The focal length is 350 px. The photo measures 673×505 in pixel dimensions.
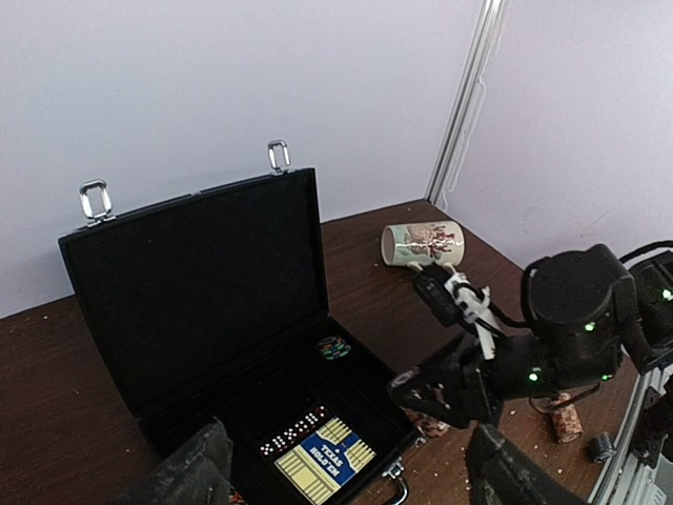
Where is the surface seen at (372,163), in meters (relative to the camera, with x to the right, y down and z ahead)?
(0.062, -0.219, 0.758)

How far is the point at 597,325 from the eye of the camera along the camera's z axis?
0.179 m

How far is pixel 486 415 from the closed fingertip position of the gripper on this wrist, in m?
0.208

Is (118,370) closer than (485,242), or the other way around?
(118,370)

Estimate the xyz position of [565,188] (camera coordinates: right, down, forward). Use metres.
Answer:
(0.500, -0.168, 0.686)

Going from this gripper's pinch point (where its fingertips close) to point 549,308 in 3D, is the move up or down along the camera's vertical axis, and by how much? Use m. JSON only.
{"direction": "up", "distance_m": 0.024}

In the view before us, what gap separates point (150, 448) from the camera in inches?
12.55

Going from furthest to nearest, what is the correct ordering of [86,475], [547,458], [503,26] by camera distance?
[503,26]
[547,458]
[86,475]

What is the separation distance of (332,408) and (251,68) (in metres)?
0.485

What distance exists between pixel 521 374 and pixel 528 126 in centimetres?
68.2

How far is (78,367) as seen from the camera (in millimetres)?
366

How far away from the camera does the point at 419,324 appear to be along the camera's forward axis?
0.564 meters

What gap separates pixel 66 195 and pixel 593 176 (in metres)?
0.965

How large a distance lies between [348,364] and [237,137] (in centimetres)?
38.2

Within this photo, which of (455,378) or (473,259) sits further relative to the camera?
(473,259)

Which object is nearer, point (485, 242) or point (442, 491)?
point (442, 491)

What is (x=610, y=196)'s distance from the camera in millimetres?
604

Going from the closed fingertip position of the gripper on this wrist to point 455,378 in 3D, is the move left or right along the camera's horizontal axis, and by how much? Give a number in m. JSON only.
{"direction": "right", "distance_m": 0.090}

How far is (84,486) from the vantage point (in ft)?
0.843

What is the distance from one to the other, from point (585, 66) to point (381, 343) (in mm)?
707

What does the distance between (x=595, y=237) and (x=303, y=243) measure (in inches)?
25.49

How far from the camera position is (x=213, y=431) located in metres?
0.085

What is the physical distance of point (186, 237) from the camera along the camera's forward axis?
1.088 feet

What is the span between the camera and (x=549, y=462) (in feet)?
1.263

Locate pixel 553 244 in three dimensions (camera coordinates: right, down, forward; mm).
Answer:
(499, -44, 746)

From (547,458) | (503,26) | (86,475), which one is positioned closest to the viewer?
(86,475)

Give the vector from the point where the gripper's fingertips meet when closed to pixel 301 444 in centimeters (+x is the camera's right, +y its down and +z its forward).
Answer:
(-4.8, 14.3, 25.3)
